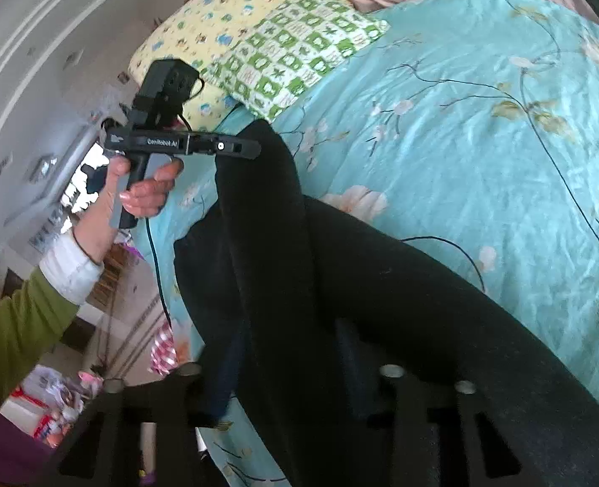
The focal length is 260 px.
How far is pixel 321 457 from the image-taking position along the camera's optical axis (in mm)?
86

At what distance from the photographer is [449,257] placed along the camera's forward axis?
0.138 metres

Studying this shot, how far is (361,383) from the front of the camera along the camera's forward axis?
0.227 feet

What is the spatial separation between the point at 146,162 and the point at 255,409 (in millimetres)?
258

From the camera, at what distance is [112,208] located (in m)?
0.258

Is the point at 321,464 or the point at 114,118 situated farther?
the point at 114,118

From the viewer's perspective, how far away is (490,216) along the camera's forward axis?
0.427ft

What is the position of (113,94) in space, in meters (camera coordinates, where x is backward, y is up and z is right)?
(-1.866, 1.623, -1.945)

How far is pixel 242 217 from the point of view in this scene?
19.9 cm

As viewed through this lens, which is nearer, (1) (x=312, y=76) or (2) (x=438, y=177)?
(2) (x=438, y=177)

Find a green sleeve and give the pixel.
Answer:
[18, 322]

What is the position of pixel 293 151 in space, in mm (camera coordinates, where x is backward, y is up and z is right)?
(-317, 118, -7)

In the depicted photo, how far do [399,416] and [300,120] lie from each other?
1.254ft

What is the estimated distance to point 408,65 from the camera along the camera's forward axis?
0.874 ft

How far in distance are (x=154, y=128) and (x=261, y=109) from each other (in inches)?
10.89

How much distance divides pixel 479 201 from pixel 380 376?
0.444ft

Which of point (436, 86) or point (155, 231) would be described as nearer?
point (436, 86)

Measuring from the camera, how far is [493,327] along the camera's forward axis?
7.5 centimetres
